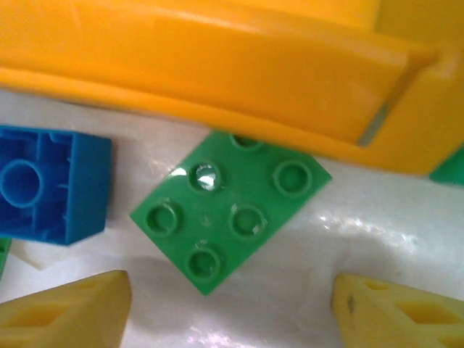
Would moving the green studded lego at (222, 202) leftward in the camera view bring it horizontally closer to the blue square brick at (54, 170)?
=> Yes.
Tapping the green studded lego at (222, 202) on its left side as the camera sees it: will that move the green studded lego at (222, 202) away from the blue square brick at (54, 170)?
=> Yes.
